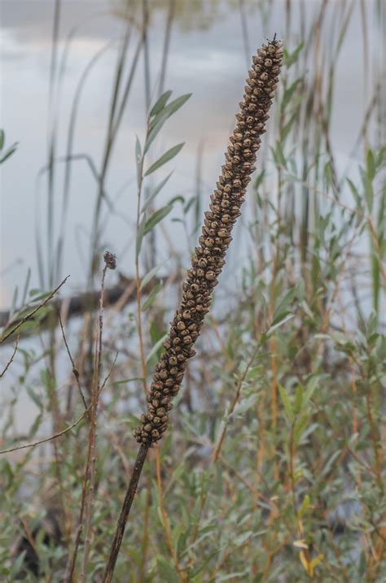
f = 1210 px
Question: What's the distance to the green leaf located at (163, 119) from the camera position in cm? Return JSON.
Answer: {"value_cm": 114.2}

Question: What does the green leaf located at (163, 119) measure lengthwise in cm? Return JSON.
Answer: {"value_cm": 7.0}

